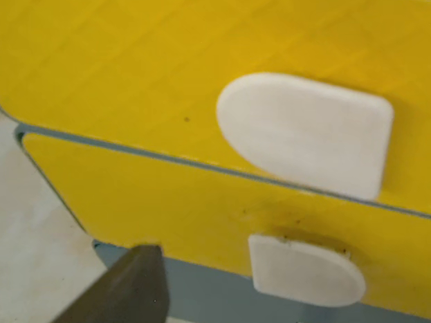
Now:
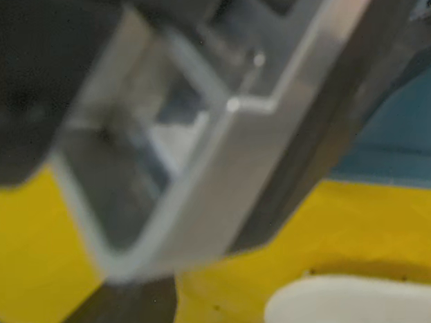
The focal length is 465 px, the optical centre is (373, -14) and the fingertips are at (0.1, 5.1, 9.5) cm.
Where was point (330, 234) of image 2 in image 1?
[279, 41]
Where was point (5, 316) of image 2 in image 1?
[13, 107]
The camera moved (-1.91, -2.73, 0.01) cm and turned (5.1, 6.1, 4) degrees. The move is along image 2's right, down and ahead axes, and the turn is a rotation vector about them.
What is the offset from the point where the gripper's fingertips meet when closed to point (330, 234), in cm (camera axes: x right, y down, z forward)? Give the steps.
In image 1: (279, 41)
Lens distortion: small, but non-square pixels can throw off triangulation
Depth by eye: about 9.4 cm
Right of the camera: about -0.9 cm
Down from the camera: about 4.6 cm
Offset = (right, down, depth) - fingertips = (-0.9, 4.6, 9.4) - (0.1, 5.1, 9.5) = (-1.0, -0.5, -0.1) cm
Would the fingertips close on that exact spot? yes
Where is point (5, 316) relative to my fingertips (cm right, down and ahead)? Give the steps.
In image 1: (13, 107)
Lens distortion: small, but non-square pixels can throw off triangulation
Depth by eye: about 11.6 cm
Right of the camera: about -9.2 cm
Down from the camera: about 7.7 cm
Offset = (right, down, depth) - fingertips = (-9.2, 7.7, 11.6) - (0.1, 5.1, 9.5) = (-9.3, 2.6, 2.1) cm
Would the fingertips close on that exact spot? no
